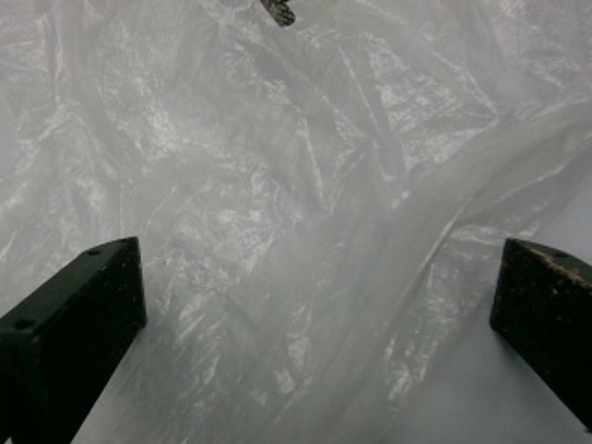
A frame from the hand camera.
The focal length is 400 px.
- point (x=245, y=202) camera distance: 103 mm
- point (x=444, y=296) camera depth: 96 mm
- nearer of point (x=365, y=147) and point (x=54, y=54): point (x=365, y=147)
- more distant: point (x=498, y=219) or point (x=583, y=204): point (x=583, y=204)
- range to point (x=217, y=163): 108 mm
